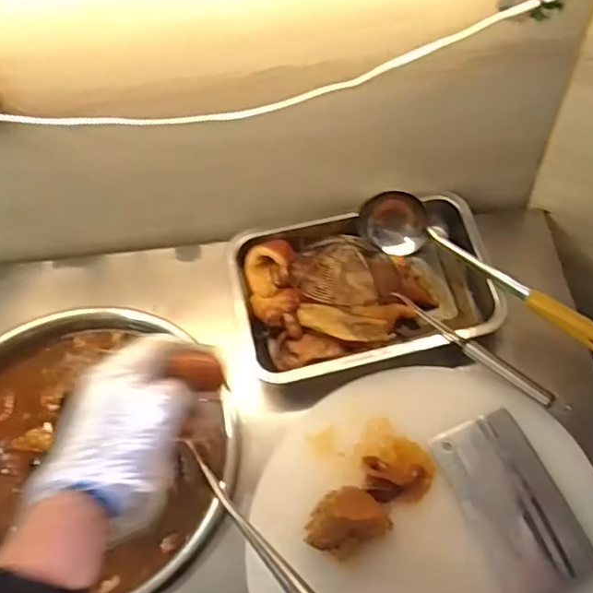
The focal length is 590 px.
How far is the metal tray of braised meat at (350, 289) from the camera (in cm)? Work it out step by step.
Endpoints: (235, 312), (486, 256)
Actual size ≈ 31.7 cm
Size in the image = √((486 - 235)² + (312 - 256)²) = 257 px
Depth = focal length × actual size / size in the image = 590 × 31.7 / 257 = 72.8 cm
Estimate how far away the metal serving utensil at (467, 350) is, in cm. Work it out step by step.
Endpoints: (392, 295), (553, 402)
Actual size ≈ 22.2 cm
Size in the image = √((553 - 392)² + (402 - 295)²) = 193 px
Depth = focal length × actual size / size in the image = 590 × 22.2 / 193 = 67.9 cm
